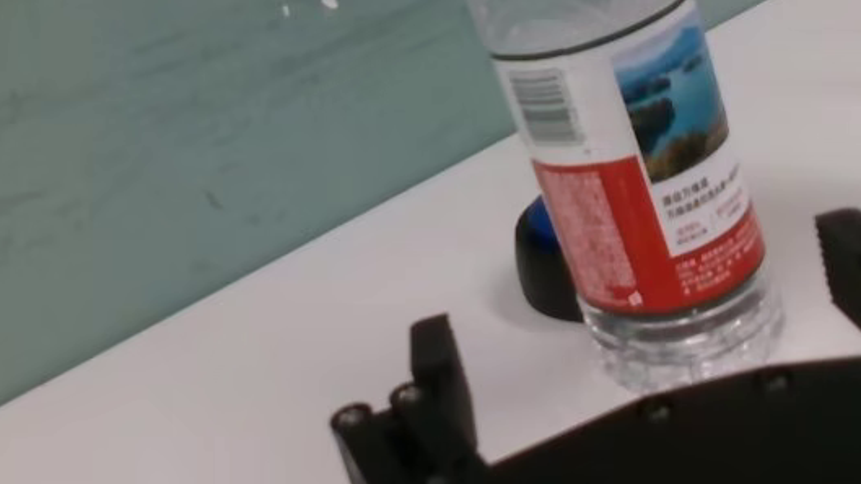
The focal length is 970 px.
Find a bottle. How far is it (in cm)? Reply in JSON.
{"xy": [585, 12], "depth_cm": 27.7}
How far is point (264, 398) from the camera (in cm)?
42.1
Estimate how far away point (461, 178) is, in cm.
58.2
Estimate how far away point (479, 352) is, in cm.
39.4
